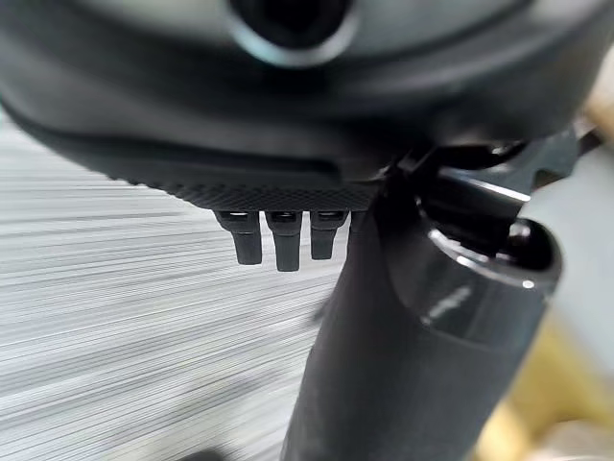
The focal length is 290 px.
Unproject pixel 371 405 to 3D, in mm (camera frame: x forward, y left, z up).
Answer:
(73, -13, -40)

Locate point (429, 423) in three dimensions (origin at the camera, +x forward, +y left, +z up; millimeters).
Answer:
(69, -26, -43)

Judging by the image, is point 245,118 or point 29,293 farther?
point 29,293

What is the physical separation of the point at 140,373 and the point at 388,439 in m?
0.561

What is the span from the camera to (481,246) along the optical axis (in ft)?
0.217

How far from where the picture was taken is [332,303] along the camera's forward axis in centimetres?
8.2

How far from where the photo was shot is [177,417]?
0.494 m

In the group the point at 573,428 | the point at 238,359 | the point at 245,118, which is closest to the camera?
the point at 245,118

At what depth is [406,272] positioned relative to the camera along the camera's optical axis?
62 mm

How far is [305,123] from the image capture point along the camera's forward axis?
5.0cm

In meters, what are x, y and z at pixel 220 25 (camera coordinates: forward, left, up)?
(0.038, 0.013, 0.028)

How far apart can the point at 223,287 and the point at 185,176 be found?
0.601 meters

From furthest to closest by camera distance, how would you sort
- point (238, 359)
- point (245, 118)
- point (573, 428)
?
point (238, 359), point (573, 428), point (245, 118)

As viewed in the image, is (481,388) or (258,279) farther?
(258,279)

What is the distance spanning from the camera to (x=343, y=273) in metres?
0.078

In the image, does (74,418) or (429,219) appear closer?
(429,219)

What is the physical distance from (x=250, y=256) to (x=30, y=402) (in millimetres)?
523

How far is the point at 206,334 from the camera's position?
22.44 inches

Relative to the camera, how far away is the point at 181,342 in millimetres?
546

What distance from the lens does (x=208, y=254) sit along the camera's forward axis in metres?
0.643

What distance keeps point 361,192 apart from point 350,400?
0.056 meters

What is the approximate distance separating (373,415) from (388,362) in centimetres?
1.6

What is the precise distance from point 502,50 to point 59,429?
64.1 centimetres
